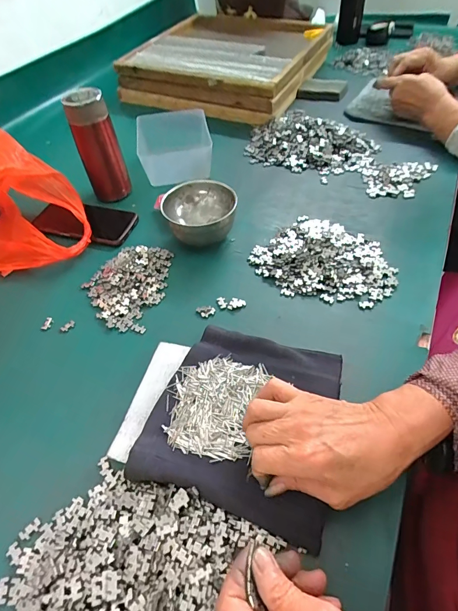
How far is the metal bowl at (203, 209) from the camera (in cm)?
54.4
